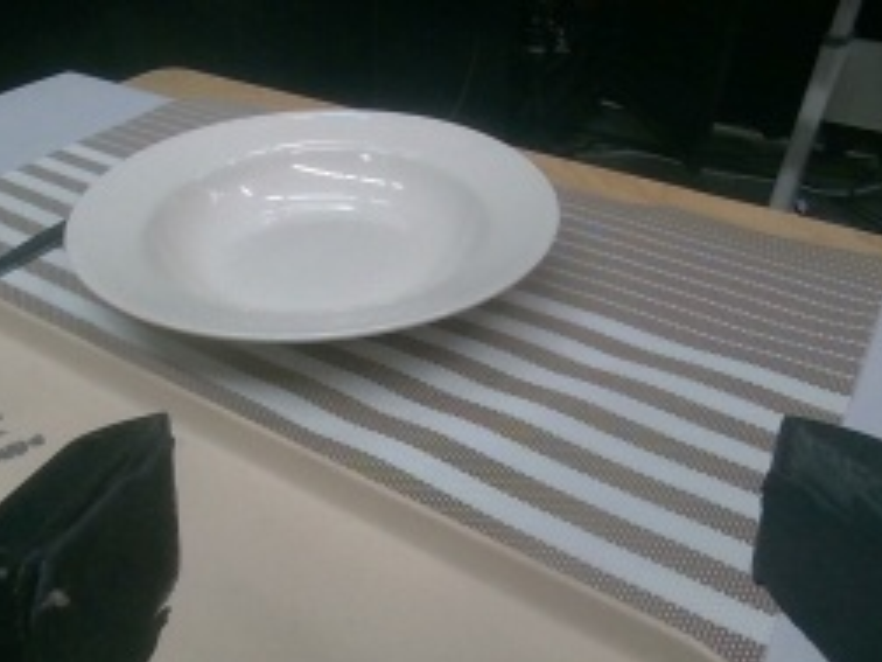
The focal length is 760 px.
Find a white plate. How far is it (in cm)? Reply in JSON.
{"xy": [313, 225], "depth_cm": 37.7}
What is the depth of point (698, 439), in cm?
27.0
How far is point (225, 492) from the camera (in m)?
0.251
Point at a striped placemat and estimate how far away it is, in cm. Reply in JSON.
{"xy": [568, 411], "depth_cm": 28.2}
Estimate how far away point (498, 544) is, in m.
0.222
